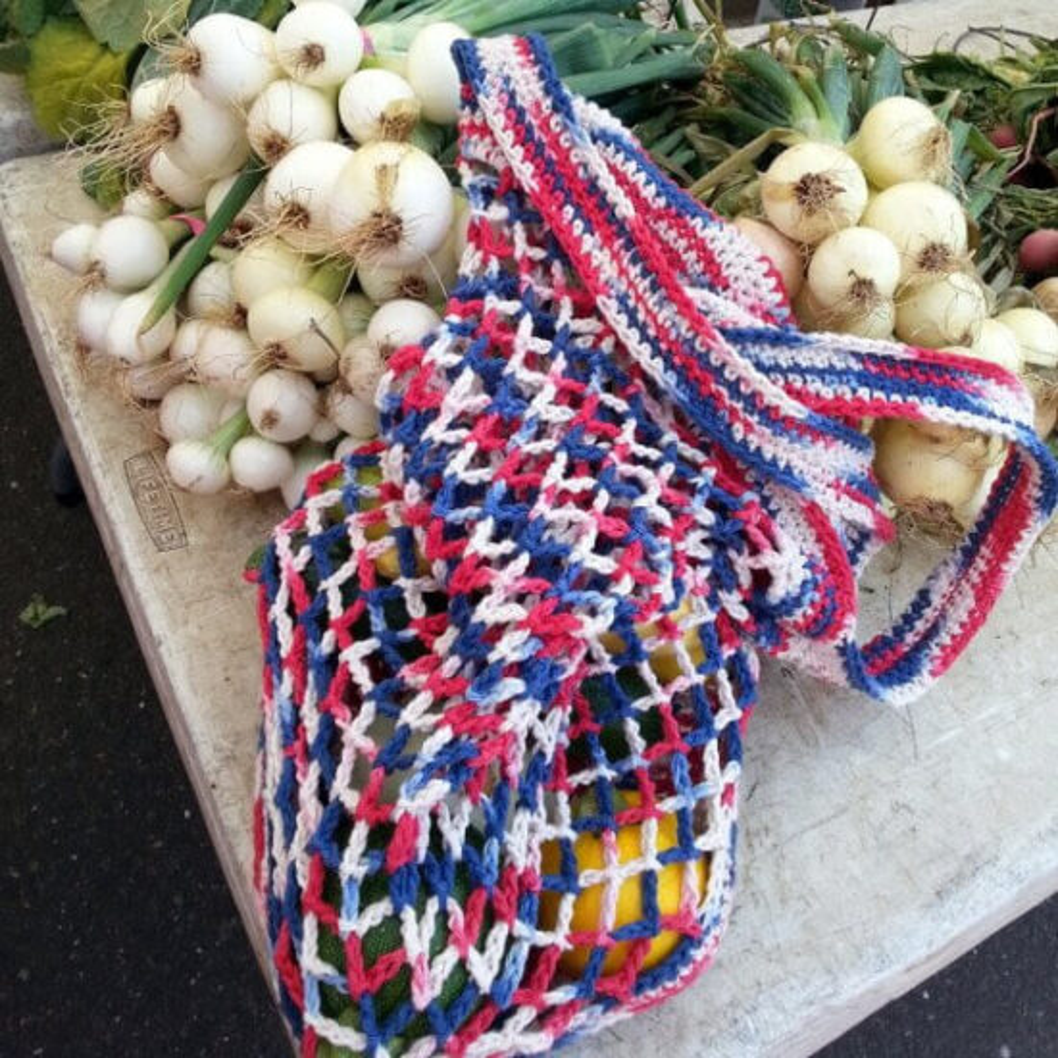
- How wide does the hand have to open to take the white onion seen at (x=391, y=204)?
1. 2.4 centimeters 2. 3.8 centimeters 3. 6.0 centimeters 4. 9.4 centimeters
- 3
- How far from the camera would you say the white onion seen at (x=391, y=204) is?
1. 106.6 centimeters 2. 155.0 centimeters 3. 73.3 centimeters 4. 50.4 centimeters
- 3
